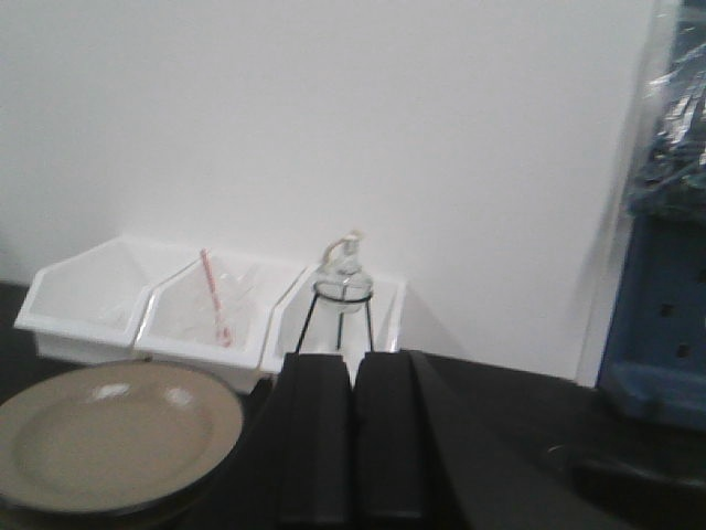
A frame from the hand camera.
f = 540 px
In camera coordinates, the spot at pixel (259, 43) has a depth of 780 mm.
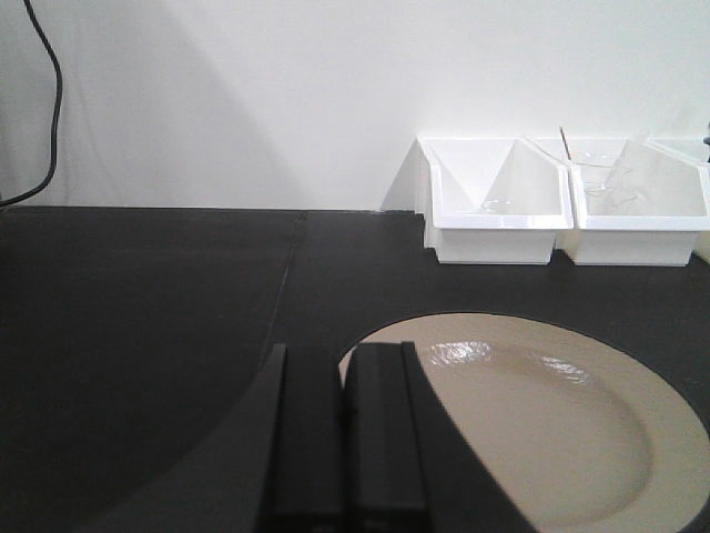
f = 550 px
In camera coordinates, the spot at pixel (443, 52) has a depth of 766 mm.
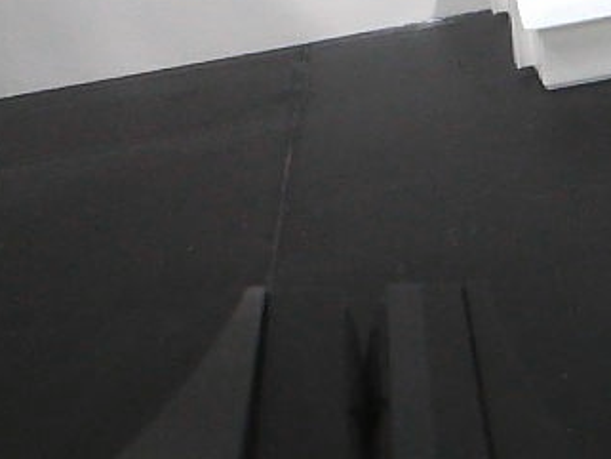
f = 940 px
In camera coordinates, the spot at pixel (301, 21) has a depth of 833 mm.
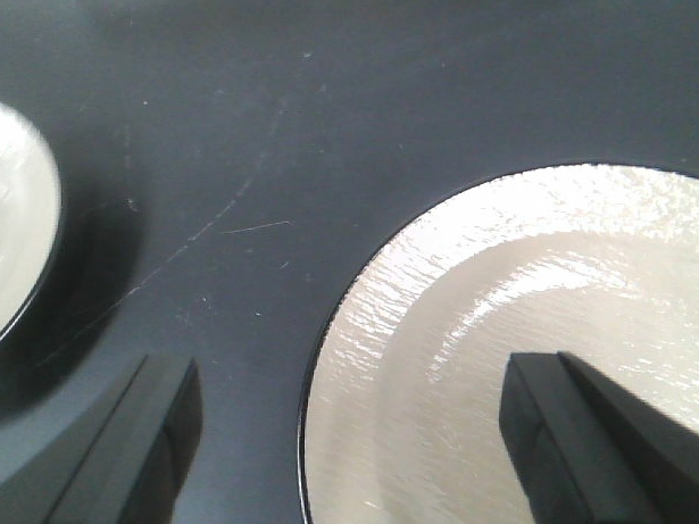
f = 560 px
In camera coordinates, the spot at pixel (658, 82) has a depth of 307 mm.
